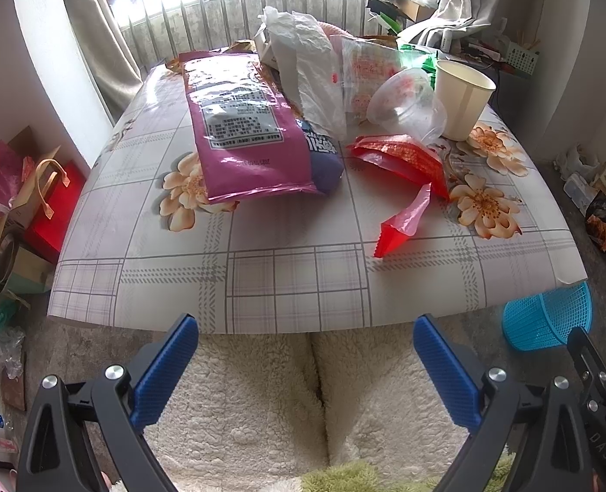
Q1. Give an estimate of the distance between the upright white paper cup at (463, 97) and the purple packet at (324, 157). Round it. Reply in plain English.
A1. I get 17 centimetres.

Q2. In this photo, does the purple packet at (324, 157) lie less than 29 centimetres from the point the shot was taken from? Answer yes or no.
A2. yes

Q3. Which one is deeper in the image, the red snack wrapper at (402, 157) or the white fleece trousers at (259, 408)? Reply in plain English.
A3. Probably the red snack wrapper.

Q4. Looking at this photo, what's the depth of the table at (303, 283)? Round it. Reply in plain English.
A4. It's roughly 18 centimetres from the lens.

